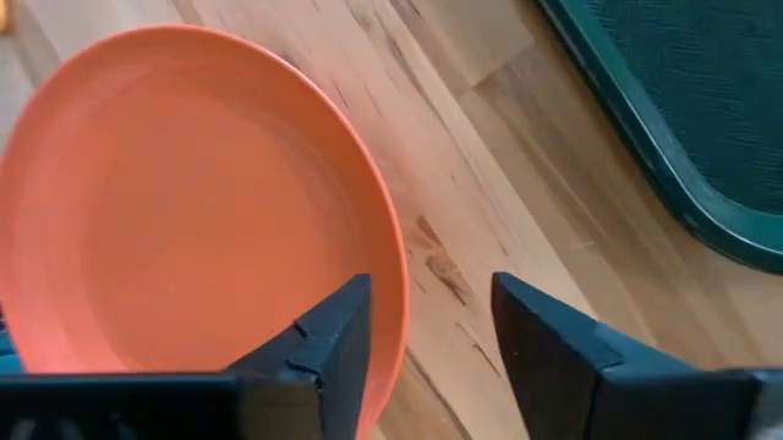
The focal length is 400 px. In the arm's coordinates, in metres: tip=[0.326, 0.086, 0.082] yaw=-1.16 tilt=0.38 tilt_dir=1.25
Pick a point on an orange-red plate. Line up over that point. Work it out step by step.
Orange-red plate: at (197, 212)
Going straight down, the gripper lands at: (473, 239)
Gap right in the picture ≈ -0.156 m
Gap up in the picture ≈ 0.010 m
Picture right, in the arm's axes = (cos(yaw), sin(yaw)) = (cos(-1.16), sin(-1.16)) = (0.399, -0.917)
Picture up, in the arm's axes = (-sin(yaw), cos(yaw)) = (0.917, 0.399)
Move = gap right * picture right + gap up * picture up = -0.156 * (0.399, -0.917) + 0.010 * (0.917, 0.399) = (-0.053, 0.147) m
Goal = tip + move = (0.326, 0.086) + (-0.053, 0.147) = (0.273, 0.233) m
Length of the move = sqrt((-0.053)^2 + 0.147^2) = 0.156 m
Lined up before the move (within 0.02 m)? 0.156 >= 0.02, so no
